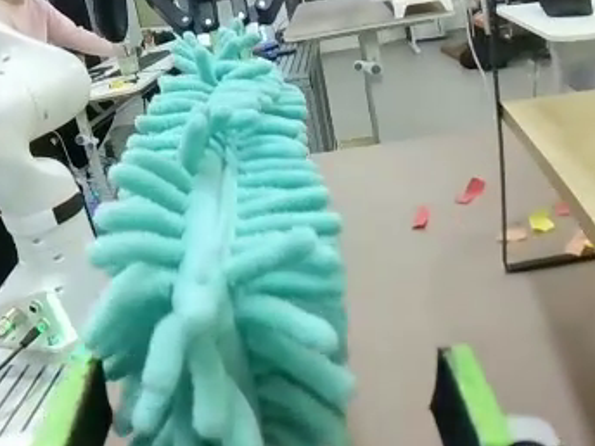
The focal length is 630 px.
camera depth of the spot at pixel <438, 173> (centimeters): 81.2
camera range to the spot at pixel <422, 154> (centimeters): 87.9
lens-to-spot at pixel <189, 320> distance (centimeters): 12.5
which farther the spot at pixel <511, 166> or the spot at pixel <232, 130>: spot at pixel <511, 166>
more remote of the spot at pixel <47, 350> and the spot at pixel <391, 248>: spot at pixel <47, 350>
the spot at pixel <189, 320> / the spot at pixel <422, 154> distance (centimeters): 78.9
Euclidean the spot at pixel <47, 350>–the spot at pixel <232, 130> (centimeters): 69.4
